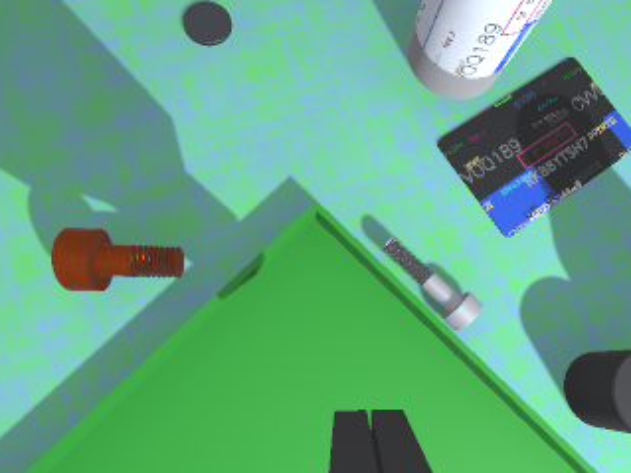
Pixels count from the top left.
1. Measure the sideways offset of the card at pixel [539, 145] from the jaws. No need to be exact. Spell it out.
Nine centimetres to the right
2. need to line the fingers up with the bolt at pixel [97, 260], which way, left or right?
Left
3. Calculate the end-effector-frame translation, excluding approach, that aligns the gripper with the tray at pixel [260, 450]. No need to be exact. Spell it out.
Four centimetres to the left and three centimetres down
